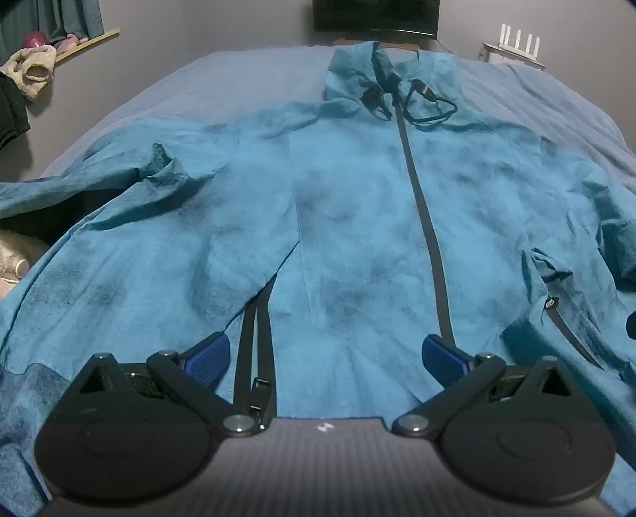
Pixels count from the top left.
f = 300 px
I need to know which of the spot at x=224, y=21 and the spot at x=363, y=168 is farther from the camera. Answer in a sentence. Of the spot at x=224, y=21 and the spot at x=363, y=168, the one farther from the camera is the spot at x=224, y=21.
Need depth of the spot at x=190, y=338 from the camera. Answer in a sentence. The distance between the lens and the spot at x=190, y=338 is 157 mm.
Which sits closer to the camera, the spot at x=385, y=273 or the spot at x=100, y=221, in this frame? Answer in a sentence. Of the spot at x=385, y=273 and the spot at x=100, y=221, the lower depth value goes to the spot at x=100, y=221.
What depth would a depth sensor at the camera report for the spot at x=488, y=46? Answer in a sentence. From the lens, the spot at x=488, y=46 is about 1239 mm away.
